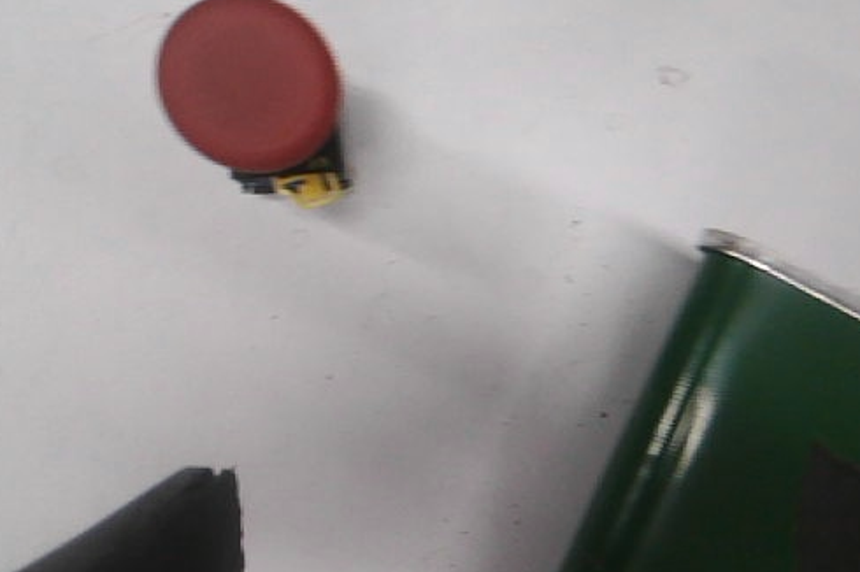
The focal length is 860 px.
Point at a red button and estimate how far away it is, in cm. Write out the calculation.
Position in the image: (250, 86)
Opposite edges: (182, 15), (316, 149)
Size in pixels = √((316 - 182)² + (149 - 15)²) = 190 px
Actual size ≈ 3.9 cm
Distance from the camera = focal length × actual size / size in pixels = 860 × 3.9 / 190 = 17.7 cm
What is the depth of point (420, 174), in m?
0.264
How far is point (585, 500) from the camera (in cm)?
27.4
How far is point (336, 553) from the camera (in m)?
0.266
